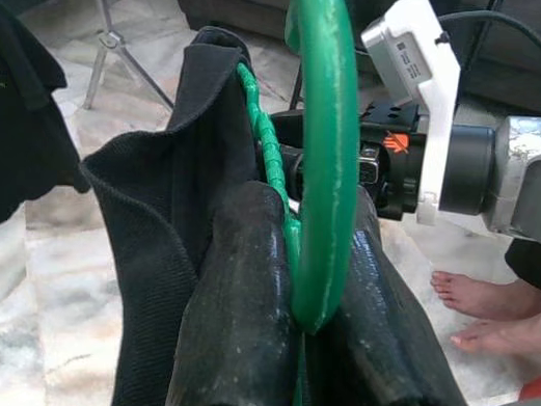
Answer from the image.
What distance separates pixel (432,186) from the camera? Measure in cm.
21.8 centimetres

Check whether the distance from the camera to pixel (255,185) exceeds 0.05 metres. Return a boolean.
true

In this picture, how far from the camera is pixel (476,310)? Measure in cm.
89.9 centimetres

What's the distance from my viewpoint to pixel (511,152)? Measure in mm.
203 millimetres

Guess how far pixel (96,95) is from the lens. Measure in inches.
53.5 inches

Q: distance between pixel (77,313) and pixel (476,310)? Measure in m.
0.858 metres

